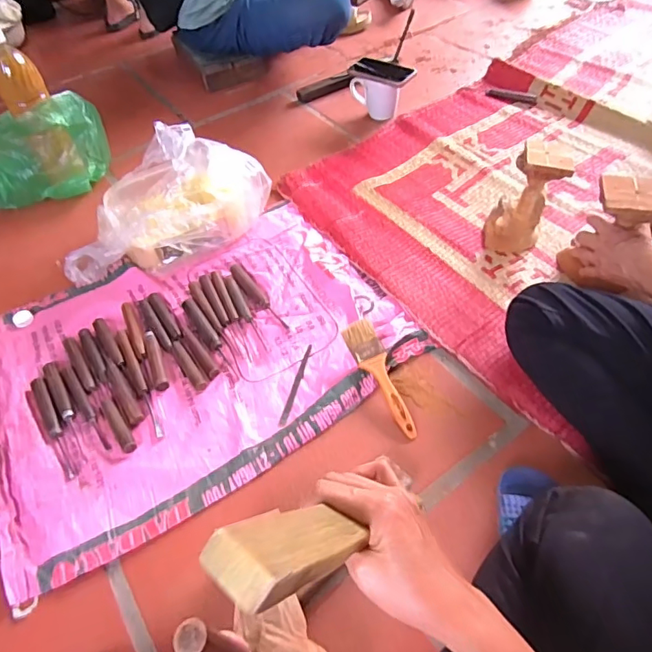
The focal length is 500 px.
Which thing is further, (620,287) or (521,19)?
(521,19)

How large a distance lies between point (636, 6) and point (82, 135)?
1532 millimetres

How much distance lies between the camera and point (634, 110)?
1.086m

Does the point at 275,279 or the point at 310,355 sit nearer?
the point at 310,355

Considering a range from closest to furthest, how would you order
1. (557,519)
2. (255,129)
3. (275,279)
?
(557,519) → (275,279) → (255,129)

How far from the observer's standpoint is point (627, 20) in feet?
4.430

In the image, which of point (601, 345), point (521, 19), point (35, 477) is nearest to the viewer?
point (601, 345)

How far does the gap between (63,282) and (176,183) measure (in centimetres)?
29.8

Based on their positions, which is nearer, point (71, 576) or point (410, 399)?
point (71, 576)

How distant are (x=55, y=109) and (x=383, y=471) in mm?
981

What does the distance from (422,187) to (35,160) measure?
801 mm

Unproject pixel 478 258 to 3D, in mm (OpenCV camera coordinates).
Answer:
(263, -117, 859)

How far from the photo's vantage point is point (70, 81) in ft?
4.776

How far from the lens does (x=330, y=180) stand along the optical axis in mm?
1036

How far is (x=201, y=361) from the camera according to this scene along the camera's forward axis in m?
0.776

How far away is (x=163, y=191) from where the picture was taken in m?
0.814

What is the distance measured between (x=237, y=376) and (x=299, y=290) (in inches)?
7.39

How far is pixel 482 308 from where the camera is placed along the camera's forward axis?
0.800 meters

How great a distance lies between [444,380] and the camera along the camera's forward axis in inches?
28.87

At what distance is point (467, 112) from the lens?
3.774 feet

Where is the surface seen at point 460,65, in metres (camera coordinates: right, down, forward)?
(0.359, -0.694, 1.300)

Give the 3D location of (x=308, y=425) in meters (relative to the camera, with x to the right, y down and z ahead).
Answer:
(-0.024, 0.133, 0.690)

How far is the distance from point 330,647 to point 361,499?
29.0 centimetres
